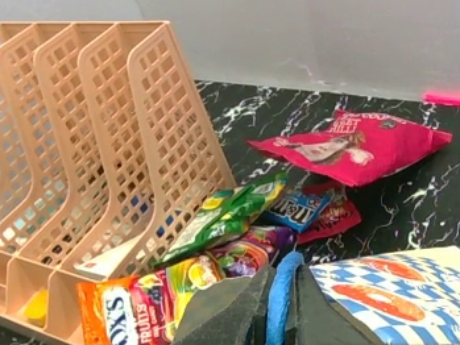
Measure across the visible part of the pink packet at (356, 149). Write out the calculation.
Real span ≈ 25.0 cm
Edge pixels: (249, 142), (429, 154)
Apparent span = √((429 − 249)² + (154 − 142)²) = 180 px
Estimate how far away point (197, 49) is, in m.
1.065
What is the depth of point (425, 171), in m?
0.733
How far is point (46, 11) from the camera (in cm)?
89.1
